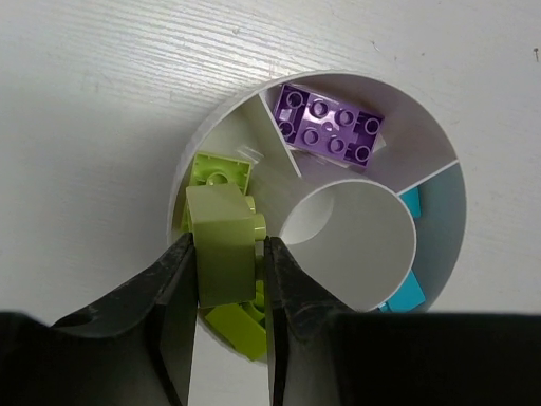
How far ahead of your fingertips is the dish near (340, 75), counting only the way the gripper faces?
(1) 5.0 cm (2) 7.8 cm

2

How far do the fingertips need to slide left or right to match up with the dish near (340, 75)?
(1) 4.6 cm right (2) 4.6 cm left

1

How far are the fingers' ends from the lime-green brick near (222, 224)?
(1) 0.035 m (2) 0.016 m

2

